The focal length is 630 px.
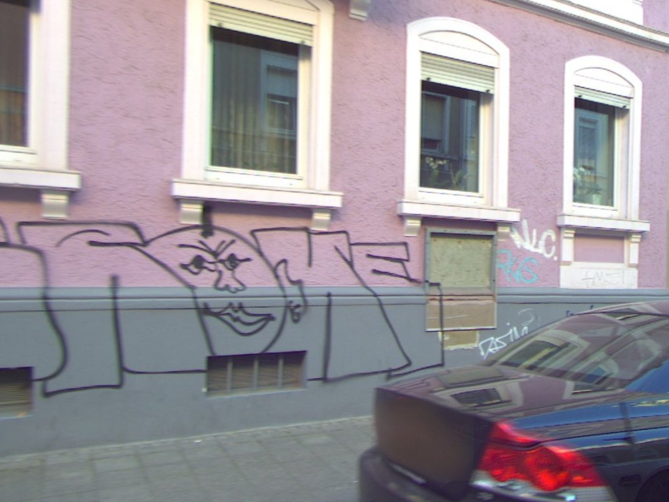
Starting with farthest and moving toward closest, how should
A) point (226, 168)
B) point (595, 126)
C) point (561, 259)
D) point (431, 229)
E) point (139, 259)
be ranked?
1. point (595, 126)
2. point (561, 259)
3. point (431, 229)
4. point (226, 168)
5. point (139, 259)

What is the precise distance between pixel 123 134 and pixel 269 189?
1190 mm

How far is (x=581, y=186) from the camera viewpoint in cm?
806

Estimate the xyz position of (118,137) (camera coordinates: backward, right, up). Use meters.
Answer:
(-5.30, -1.66, 0.85)

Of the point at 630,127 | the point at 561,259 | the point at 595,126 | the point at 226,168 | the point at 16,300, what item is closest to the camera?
the point at 16,300

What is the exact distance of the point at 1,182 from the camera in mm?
4910

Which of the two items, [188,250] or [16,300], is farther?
[188,250]

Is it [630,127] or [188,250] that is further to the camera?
[630,127]

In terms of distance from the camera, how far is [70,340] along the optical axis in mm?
5098

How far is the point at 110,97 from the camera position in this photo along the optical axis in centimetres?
525

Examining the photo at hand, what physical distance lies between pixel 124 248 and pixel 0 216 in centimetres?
84

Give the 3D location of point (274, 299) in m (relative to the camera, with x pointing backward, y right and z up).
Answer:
(-5.71, -0.51, -0.42)

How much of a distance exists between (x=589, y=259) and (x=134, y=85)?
17.1 feet

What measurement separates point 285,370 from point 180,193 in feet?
5.90

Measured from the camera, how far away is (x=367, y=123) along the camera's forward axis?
20.3 ft

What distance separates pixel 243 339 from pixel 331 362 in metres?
0.85

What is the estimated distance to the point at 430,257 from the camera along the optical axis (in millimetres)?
6405

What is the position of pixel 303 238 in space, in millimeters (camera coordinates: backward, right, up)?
(-5915, -273, 107)

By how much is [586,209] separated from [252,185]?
4.25m

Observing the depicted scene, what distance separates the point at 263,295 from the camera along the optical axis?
5684 millimetres

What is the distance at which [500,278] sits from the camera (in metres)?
6.75

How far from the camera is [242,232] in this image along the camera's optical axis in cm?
567

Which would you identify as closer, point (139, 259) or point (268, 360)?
point (139, 259)
